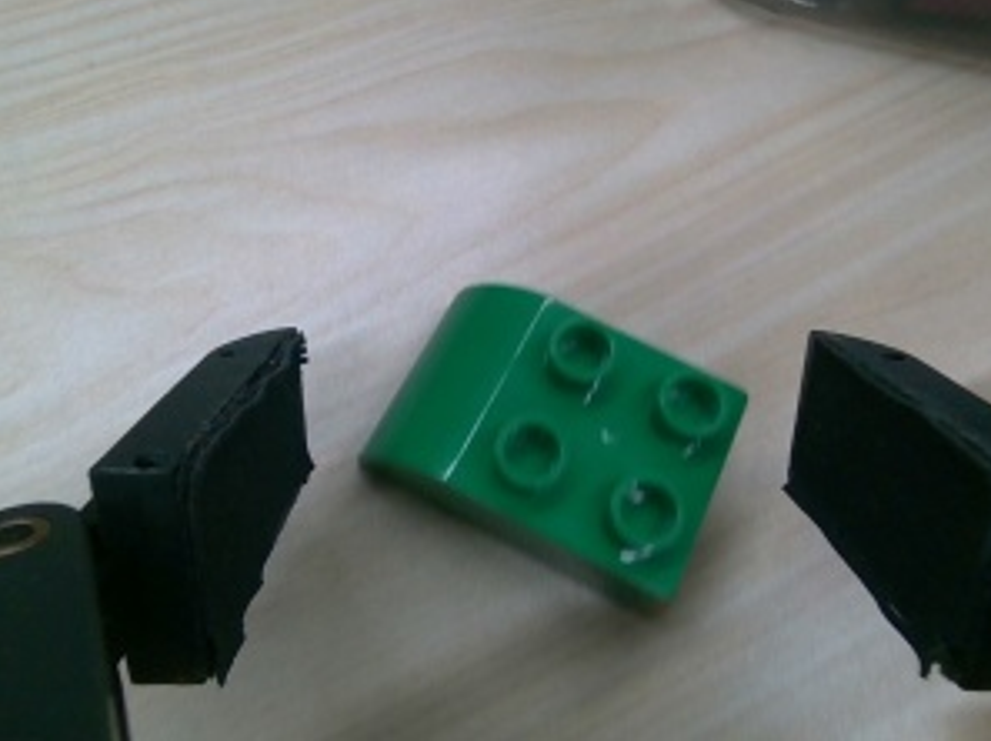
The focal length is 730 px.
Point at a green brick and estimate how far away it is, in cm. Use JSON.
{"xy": [558, 432], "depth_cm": 10.2}
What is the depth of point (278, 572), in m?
0.108
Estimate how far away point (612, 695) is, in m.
0.103
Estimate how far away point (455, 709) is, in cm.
10.2
